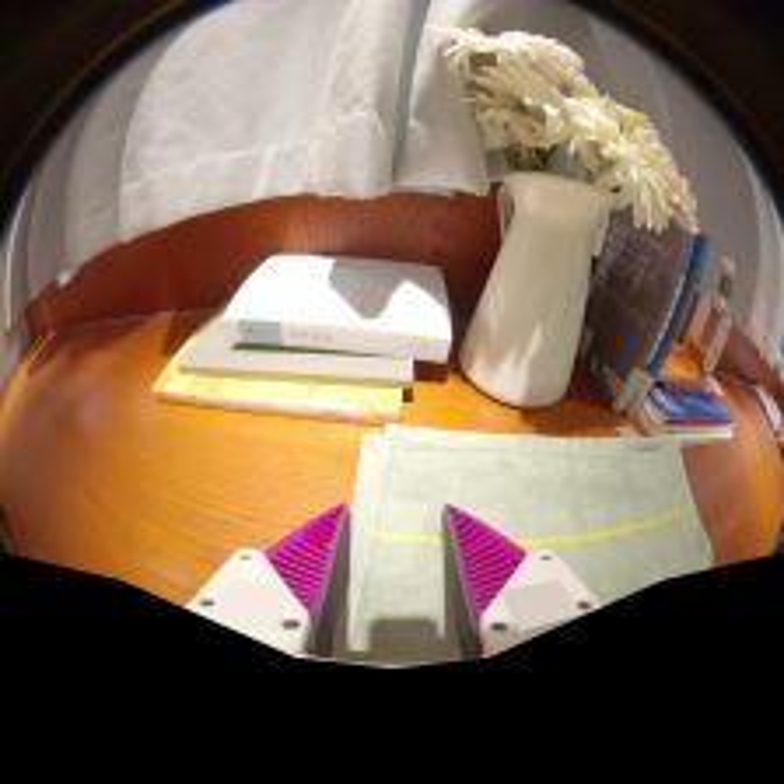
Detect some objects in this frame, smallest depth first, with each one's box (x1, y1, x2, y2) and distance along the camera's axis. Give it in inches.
green cloth: [336, 424, 714, 662], 7.4 in
dark blue book: [581, 210, 700, 413], 9.1 in
white pitcher vase: [458, 172, 616, 410], 9.8 in
yellow book: [150, 329, 402, 424], 10.4 in
white book: [220, 256, 452, 364], 11.2 in
white book: [178, 318, 413, 388], 11.4 in

